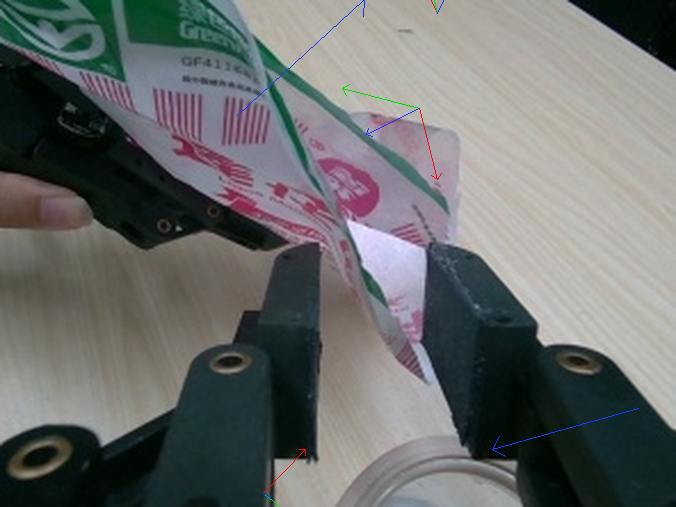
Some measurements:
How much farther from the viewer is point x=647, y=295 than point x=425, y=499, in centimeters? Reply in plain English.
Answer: Just about 8.6 centimeters.
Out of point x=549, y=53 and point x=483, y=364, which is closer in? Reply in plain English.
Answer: Point x=483, y=364 is nearer.
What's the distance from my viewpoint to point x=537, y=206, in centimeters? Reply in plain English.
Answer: Looks like 34.4 centimeters.
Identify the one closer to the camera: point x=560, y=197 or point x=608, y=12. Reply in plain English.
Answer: Point x=560, y=197 is nearer the lens.
